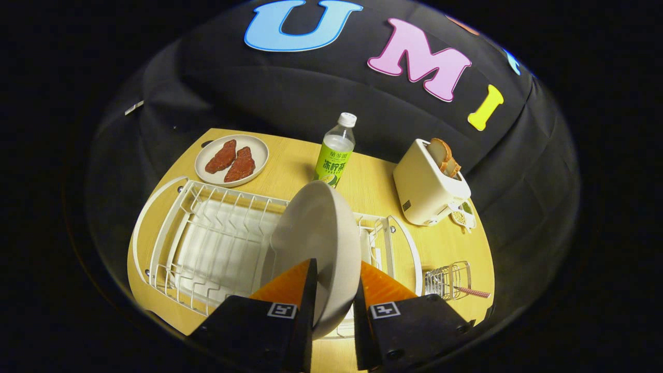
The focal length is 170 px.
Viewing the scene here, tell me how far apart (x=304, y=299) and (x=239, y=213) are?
276 mm

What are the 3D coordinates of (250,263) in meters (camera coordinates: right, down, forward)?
(-0.146, 0.138, 0.242)

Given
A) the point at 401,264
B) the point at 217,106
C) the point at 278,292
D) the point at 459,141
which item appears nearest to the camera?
the point at 278,292

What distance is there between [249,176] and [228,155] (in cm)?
11.4

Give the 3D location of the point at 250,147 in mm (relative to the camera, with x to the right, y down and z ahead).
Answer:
(-237, -146, 413)

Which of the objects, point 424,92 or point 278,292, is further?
point 424,92

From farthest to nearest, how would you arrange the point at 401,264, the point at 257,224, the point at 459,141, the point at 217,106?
the point at 459,141
the point at 217,106
the point at 401,264
the point at 257,224

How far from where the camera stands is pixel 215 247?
0.234 meters

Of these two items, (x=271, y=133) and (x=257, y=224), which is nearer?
(x=257, y=224)

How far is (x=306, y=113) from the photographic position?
489 mm

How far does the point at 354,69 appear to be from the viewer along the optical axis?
36.4 cm

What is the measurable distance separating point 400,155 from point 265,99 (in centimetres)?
56.9

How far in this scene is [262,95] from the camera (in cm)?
41.4

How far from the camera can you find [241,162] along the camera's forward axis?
14.39 inches

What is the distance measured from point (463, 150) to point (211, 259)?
1024mm

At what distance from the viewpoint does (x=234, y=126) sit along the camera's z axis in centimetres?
49.9

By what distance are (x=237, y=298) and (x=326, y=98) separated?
55.8 centimetres

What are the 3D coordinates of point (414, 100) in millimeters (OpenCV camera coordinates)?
(266, -362, 451)

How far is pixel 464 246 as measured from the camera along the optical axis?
0.404m

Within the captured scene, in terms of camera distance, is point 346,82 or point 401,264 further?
point 346,82

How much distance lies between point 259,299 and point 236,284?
20.9 cm

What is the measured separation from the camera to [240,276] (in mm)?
220

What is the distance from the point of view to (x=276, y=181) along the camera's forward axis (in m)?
0.383
